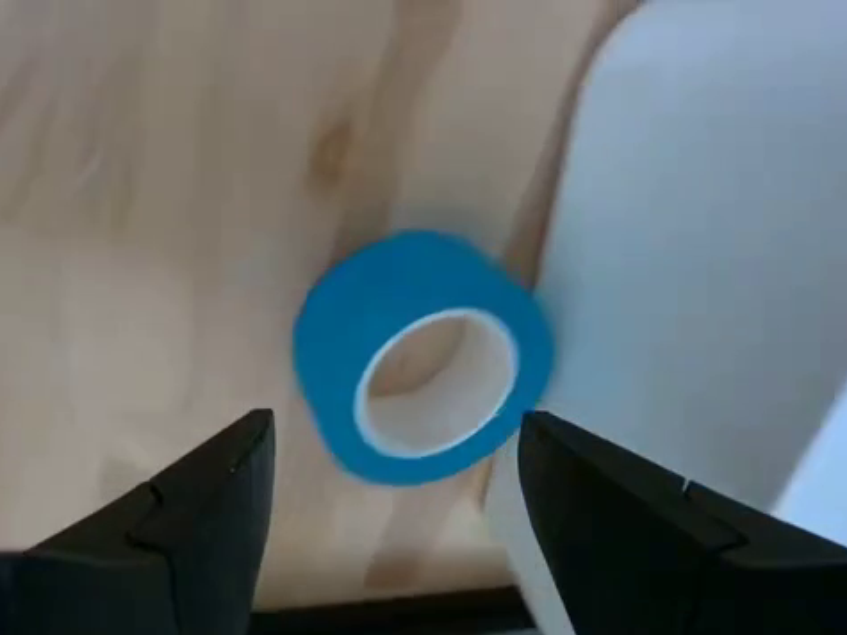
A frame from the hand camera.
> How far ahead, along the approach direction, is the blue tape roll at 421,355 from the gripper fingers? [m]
0.055
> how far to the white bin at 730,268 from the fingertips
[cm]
6.7
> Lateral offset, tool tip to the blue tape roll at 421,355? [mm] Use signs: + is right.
13
